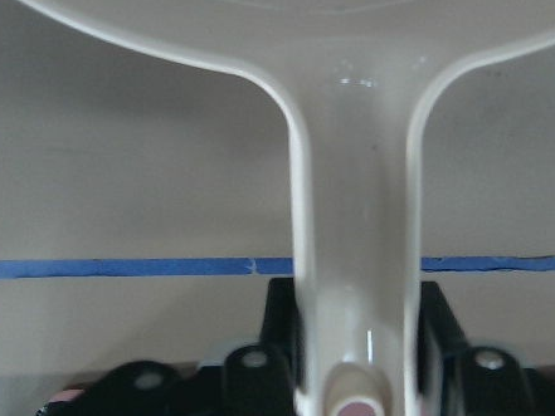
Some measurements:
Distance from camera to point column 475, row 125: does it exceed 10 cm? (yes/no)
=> yes
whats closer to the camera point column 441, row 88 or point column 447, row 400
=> point column 447, row 400
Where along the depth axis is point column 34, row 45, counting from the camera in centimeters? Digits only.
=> 20.0
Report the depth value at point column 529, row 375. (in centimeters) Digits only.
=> 10.7
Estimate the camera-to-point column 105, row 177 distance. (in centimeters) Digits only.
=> 22.5
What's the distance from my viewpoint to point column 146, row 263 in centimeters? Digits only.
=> 24.5
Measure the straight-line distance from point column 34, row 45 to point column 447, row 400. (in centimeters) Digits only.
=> 17.1
